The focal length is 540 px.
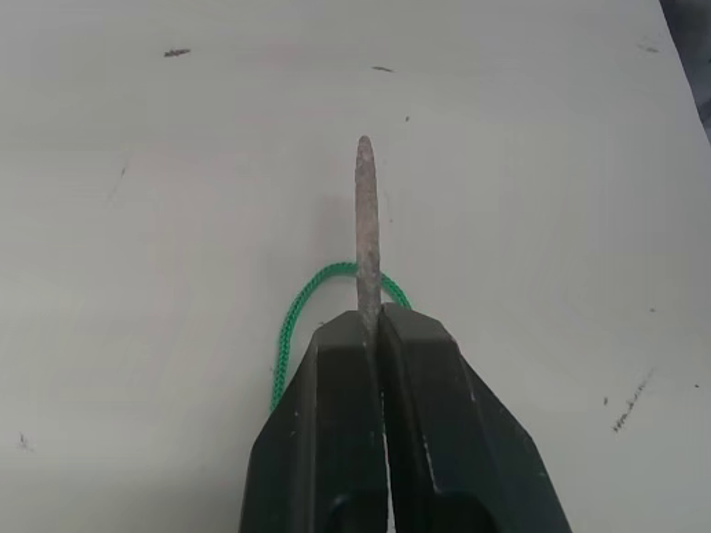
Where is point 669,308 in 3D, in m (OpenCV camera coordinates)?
(0.078, 0.011, 0.139)

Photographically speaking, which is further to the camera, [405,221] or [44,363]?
[405,221]

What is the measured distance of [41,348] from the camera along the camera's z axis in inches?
4.27

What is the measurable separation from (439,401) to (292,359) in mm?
54

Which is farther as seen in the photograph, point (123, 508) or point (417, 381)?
point (123, 508)

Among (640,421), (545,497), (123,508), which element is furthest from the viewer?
(640,421)

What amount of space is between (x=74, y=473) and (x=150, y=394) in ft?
0.06

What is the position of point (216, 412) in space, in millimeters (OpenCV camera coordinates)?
(-28, 30, 107)

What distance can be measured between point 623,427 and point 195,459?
0.09 m

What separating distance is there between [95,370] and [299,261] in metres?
0.05

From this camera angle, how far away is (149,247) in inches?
4.88

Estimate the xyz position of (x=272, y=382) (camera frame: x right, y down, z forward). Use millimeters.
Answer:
(-17, 24, 112)

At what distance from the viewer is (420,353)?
0.07 metres

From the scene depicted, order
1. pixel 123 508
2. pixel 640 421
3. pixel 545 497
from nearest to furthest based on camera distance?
pixel 545 497, pixel 123 508, pixel 640 421

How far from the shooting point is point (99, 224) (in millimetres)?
125

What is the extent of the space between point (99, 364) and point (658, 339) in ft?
0.42

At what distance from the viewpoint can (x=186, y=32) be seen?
166 mm

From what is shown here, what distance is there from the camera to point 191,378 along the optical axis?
110mm

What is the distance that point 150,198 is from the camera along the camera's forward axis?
0.13 m

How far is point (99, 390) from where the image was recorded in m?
0.11

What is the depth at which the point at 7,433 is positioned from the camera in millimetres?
100

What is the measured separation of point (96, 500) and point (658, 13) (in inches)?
9.52
